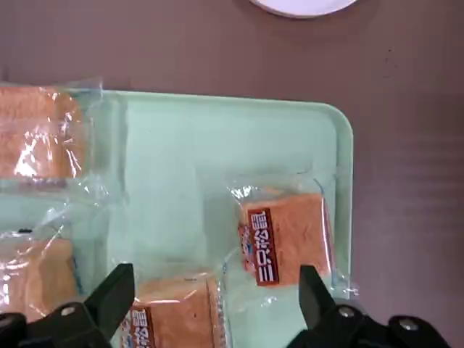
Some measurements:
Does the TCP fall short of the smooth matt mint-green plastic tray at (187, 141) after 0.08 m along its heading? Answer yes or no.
yes
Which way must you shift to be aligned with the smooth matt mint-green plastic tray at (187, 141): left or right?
The smooth matt mint-green plastic tray at (187, 141)? left.
